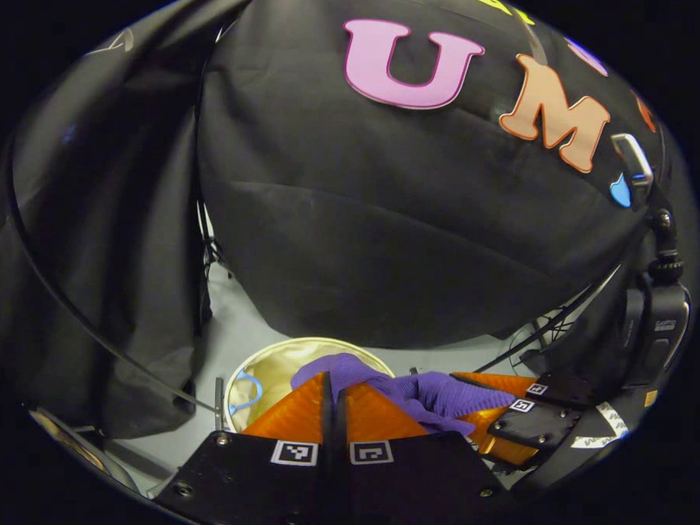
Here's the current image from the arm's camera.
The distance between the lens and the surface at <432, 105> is 39.6 cm.
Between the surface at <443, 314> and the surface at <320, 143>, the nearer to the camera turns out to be the surface at <320, 143>.
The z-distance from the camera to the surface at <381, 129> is 45.8 cm.
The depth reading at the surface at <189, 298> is 55.8 cm.
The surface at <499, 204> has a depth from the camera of 50.3 cm.
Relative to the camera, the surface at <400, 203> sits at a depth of 55.9 cm.
